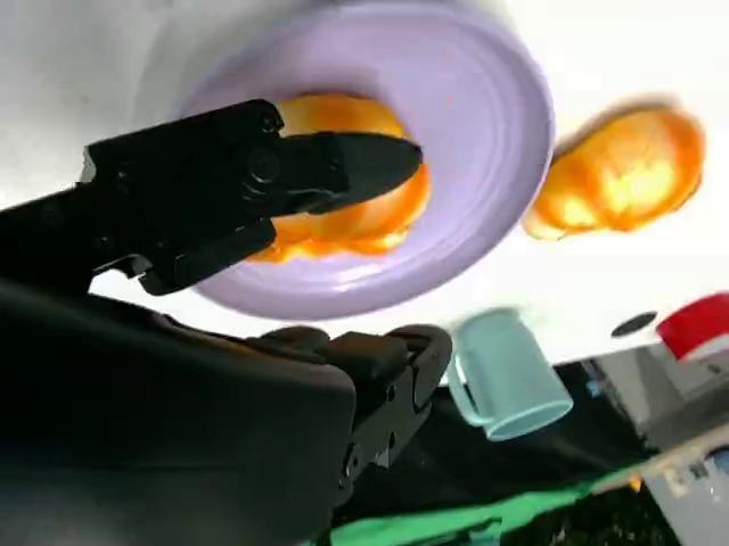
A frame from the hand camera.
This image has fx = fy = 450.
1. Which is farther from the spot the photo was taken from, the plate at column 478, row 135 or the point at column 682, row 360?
The point at column 682, row 360.
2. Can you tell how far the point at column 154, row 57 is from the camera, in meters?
0.159 meters.
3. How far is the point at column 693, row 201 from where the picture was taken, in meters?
0.344 meters.
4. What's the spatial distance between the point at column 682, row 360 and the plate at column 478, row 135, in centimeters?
50.5 centimeters.
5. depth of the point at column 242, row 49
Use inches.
5.7 inches.
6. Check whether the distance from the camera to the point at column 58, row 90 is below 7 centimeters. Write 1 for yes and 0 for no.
0
